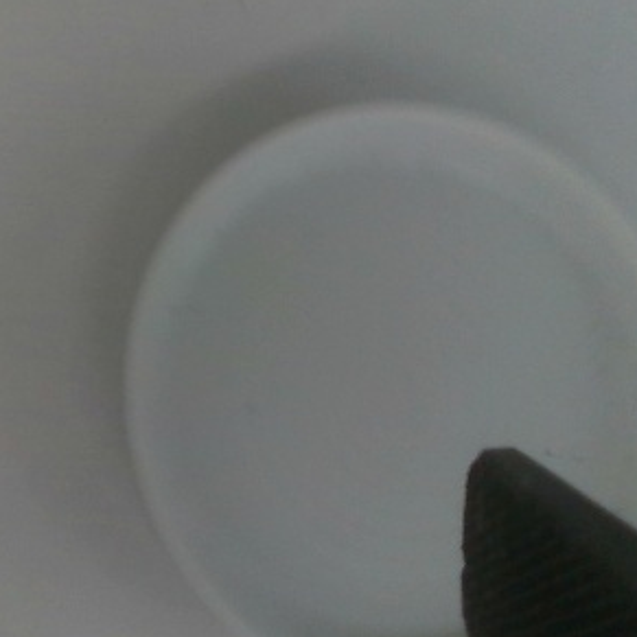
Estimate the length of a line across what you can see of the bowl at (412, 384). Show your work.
Physical span ~ 20.2 cm
Opposite edges: (165, 535), (635, 237)
Apparent span = sqrt((635 - 165)**2 + (535 - 237)**2) = 557 px
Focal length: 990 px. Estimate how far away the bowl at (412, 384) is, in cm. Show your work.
Depth = focal length * physical span / apparent span = 990 * 20.2 / 557 = 35.9 cm
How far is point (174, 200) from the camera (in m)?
0.344
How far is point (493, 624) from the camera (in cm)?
11.1
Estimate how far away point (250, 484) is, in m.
0.324
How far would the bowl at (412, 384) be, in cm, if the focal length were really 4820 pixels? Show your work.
Depth = focal length * physical span / apparent span = 4820 * 20.2 / 557 = 174.8 cm
